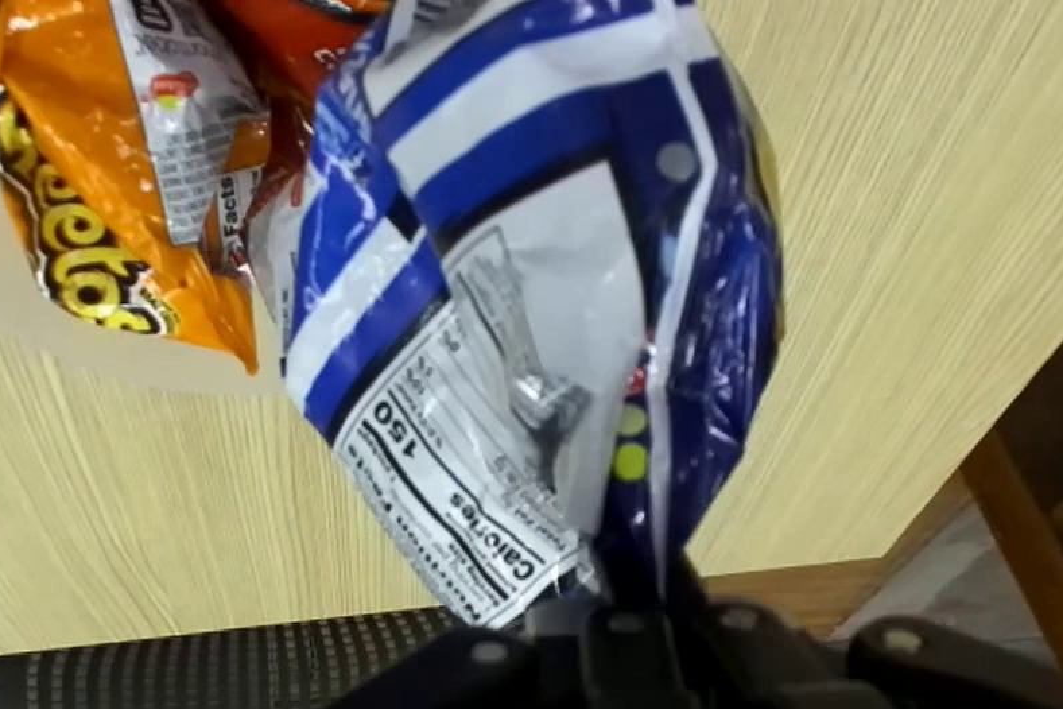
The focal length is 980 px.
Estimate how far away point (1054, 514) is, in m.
1.321
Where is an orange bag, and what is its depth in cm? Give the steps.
Pixel: (119, 103)
Edge pixels: (3, 186), (255, 186)
Size in pixels = 255 - 3 = 252 px
Physical size ~ 5.4 cm
Depth = focal length * physical size / size in pixels = 980 * 5.4 / 252 = 21.0 cm
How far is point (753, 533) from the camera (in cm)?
66.5
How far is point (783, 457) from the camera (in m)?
0.586
